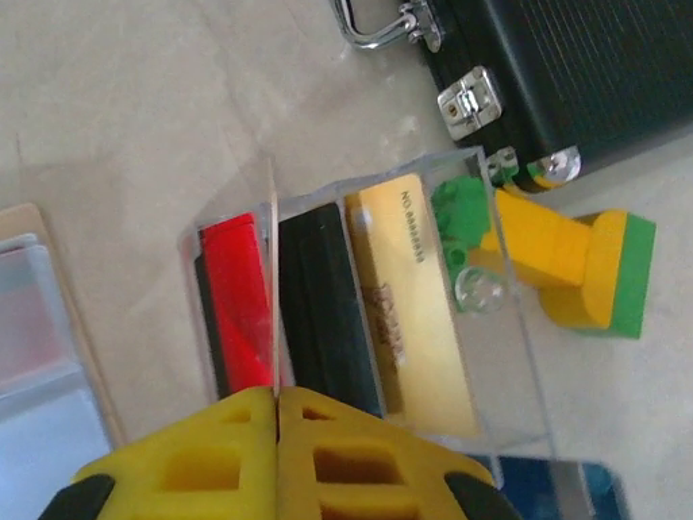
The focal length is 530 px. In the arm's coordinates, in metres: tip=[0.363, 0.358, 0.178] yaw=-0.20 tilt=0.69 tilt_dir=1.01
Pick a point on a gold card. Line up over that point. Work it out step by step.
Gold card: at (409, 300)
Spot straight below the gripper: (180, 359)
Error right in the picture ≈ 0.069 m
Error up in the picture ≈ 0.023 m
Picture right, in the arm's axes = (cos(yaw), sin(yaw)) = (cos(-0.20), sin(-0.20)) = (0.980, -0.199)
Picture up, in the arm's axes = (-sin(yaw), cos(yaw)) = (0.199, 0.980)
Move = error right × picture right + error up × picture up = 0.069 × (0.980, -0.199) + 0.023 × (0.199, 0.980) = (0.072, 0.009) m
New position = tip + move = (0.363, 0.358) + (0.072, 0.009) = (0.435, 0.367) m
Length of the move = √(0.072² + 0.009²) = 0.073 m
Lined up before the move (within 0.02 m)? 0.073 ≥ 0.02, so no
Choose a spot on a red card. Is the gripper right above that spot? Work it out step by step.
Red card: at (241, 315)
Spot straight below the gripper: (180, 359)
Error right in the picture ≈ 0.021 m
Error up in the picture ≈ 0.019 m
Picture right, in the arm's axes = (cos(yaw), sin(yaw)) = (cos(-0.20), sin(-0.20)) = (0.980, -0.199)
Picture up, in the arm's axes = (-sin(yaw), cos(yaw)) = (0.199, 0.980)
Move = error right × picture right + error up × picture up = 0.021 × (0.980, -0.199) + 0.019 × (0.199, 0.980) = (0.024, 0.014) m
New position = tip + move = (0.363, 0.358) + (0.024, 0.014) = (0.387, 0.372) m
Length of the move = √(0.024² + 0.014²) = 0.028 m
Lined up (within 0.02 m)? 0.028 ≥ 0.02, so no
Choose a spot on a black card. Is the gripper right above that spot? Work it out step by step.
Black card: at (324, 315)
Spot straight below the gripper: (180, 359)
Error right in the picture ≈ 0.049 m
Error up in the picture ≈ 0.019 m
Picture right, in the arm's axes = (cos(yaw), sin(yaw)) = (cos(-0.20), sin(-0.20)) = (0.980, -0.199)
Picture up, in the arm's axes = (-sin(yaw), cos(yaw)) = (0.199, 0.980)
Move = error right × picture right + error up × picture up = 0.049 × (0.980, -0.199) + 0.019 × (0.199, 0.980) = (0.052, 0.009) m
New position = tip + move = (0.363, 0.358) + (0.052, 0.009) = (0.415, 0.367) m
Length of the move = √(0.052² + 0.009²) = 0.053 m
Lined up (within 0.02 m)? 0.053 ≥ 0.02, so no
